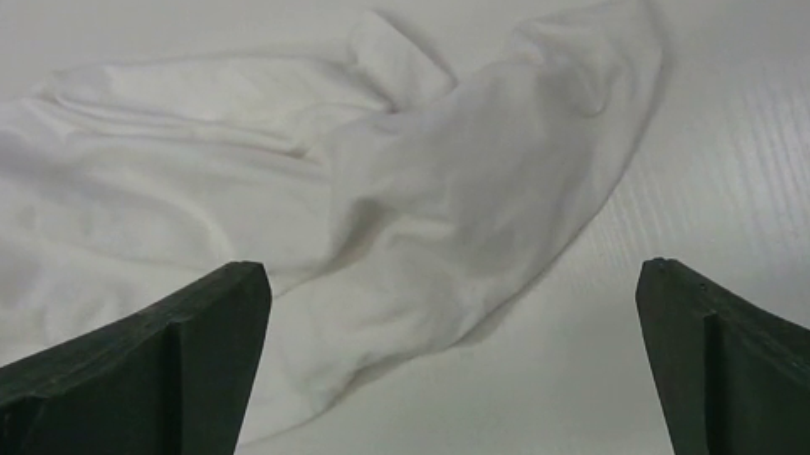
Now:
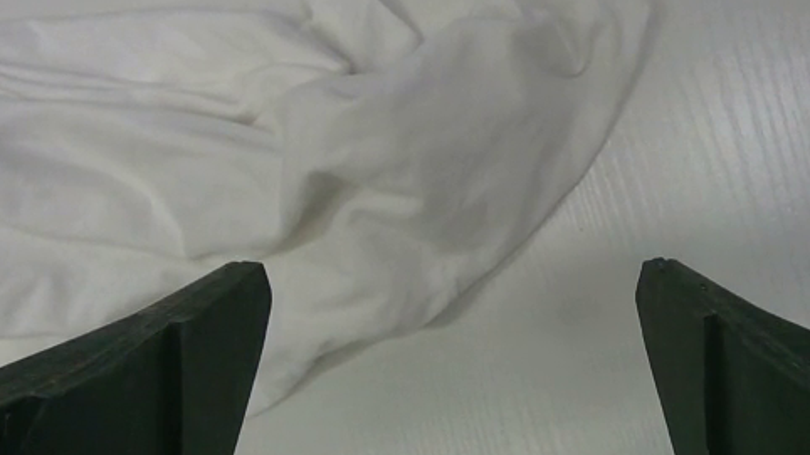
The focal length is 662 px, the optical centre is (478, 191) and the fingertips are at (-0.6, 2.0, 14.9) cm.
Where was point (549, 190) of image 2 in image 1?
[571, 218]
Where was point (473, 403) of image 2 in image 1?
[500, 417]
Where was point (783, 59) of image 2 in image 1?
[786, 100]
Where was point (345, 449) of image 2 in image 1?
out of view
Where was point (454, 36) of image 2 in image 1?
[485, 79]
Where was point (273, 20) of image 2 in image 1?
[321, 65]
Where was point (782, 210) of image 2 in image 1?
[786, 237]
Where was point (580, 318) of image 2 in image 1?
[600, 337]
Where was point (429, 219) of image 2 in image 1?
[461, 243]
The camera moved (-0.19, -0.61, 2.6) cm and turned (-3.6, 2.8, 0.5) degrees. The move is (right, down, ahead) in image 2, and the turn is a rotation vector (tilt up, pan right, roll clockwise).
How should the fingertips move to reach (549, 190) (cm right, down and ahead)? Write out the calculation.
In image 1: (571, 218)
Lens distortion: small
With the camera's turn undone = (571, 218) rotated by (3.6, -2.8, -0.5) degrees = (538, 176)
Parallax in y = 176 - 190 = -14 px
Pixels from centre = 176 - 191 = -15 px
Depth = (focal length * move down - pixels from centre * move ahead) / parallax = (662 * (-0.61) - (-15) * 2.6) / (-14) = (-403.82 - (-39)) / (-14) = -364.82 / (-14) = 26.1 cm
Right of the camera = (x - centre x) * depth / focal length = (549 - 478) * 26.1 / 662 = 2.8 cm
Down from the camera = (y - centre y) * depth / focal length = (190 - 191) * 26.1 / 662 = 0.0 cm
From the fingertips = (right, down, depth) - fingertips = (2.8, 0.0, 26.1) - (-0.6, 2.0, 14.9) = (3.4, -2.0, 11.2) cm
Between the fingers? no
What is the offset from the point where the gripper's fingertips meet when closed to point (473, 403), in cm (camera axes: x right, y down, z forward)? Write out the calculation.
In image 1: (500, 417)
Lens distortion: small
With the camera's turn undone = (500, 417) rotated by (3.6, -2.8, -0.5) degrees = (469, 371)
Parallax in y = 371 - 403 = -32 px
Pixels from centre = 371 - 191 = 180 px
Depth = (focal length * move down - pixels from centre * move ahead) / parallax = (662 * (-0.61) - 180 * 2.6) / (-32) = (-403.82 - 468) / (-32) = -871.82 / (-32) = 27.2 cm
Right of the camera = (x - centre x) * depth / focal length = (473 - 478) * 27.2 / 662 = -0.2 cm
Down from the camera = (y - centre y) * depth / focal length = (403 - 191) * 27.2 / 662 = 8.7 cm
From the fingertips = (right, down, depth) - fingertips = (-0.2, 8.7, 27.2) - (-0.6, 2.0, 14.9) = (0.4, 6.7, 12.3) cm
Between the fingers? no
